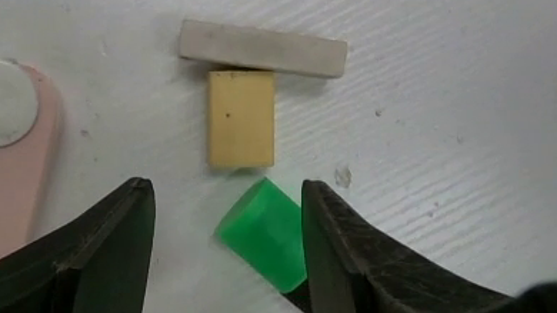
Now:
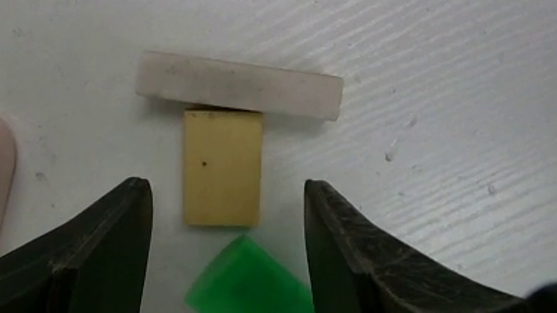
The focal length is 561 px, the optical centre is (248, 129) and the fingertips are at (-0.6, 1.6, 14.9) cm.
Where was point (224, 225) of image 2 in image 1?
[245, 165]
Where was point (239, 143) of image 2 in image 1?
[256, 98]
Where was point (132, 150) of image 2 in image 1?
[166, 107]
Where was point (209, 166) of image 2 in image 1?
[232, 117]
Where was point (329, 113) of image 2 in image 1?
[336, 71]
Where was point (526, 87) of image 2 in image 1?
[483, 56]
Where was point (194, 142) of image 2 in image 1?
[219, 97]
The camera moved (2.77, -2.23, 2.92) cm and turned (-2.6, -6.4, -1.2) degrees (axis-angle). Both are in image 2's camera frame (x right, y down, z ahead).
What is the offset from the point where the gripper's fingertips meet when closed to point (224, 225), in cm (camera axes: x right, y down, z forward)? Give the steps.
In image 1: (245, 165)
Lens distortion: small
Without the rotation = (245, 165) rotated by (2.6, 6.4, 1.2) degrees = (307, 140)
Parallax in y = 140 - 225 = -85 px
Pixels from centre = 140 - 129 = 11 px
Depth = (focal length * move down - pixels from centre * move ahead) / parallax = (561 * (-2.23) - 11 * 2.92) / (-85) = (-1251.03 - 32.12) / (-85) = -1283.15 / (-85) = 15.1 cm
Right of the camera = (x - centre x) * depth / focal length = (224 - 248) * 15.1 / 561 = -0.6 cm
Down from the camera = (y - centre y) * depth / focal length = (225 - 129) * 15.1 / 561 = 2.6 cm
From the fingertips = (right, down, depth) - fingertips = (-0.6, 2.6, 15.1) - (-0.6, 1.6, 14.9) = (0.0, 1.0, 0.2) cm
Would closing now pinch that exact spot? yes
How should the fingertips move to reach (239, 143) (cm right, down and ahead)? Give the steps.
In image 1: (256, 98)
Lens distortion: small
Without the rotation = (256, 98) rotated by (2.6, 6.4, 1.2) degrees = (320, 73)
Parallax in x = 320 - 239 = 81 px
Pixels from centre = 320 - 248 = 72 px
Depth = (focal length * move right - pixels from centre * move ahead) / parallax = (561 * 2.77 - 72 * 2.92) / 81 = (1553.97 - 210.24) / 81 = 1343.73 / 81 = 16.6 cm
Right of the camera = (x - centre x) * depth / focal length = (239 - 248) * 16.6 / 561 = -0.3 cm
Down from the camera = (y - centre y) * depth / focal length = (143 - 129) * 16.6 / 561 = 0.4 cm
From the fingertips = (right, down, depth) - fingertips = (-0.3, 0.4, 16.6) - (-0.6, 1.6, 14.9) = (0.3, -1.2, 1.7) cm
Would closing now pinch that exact spot? no
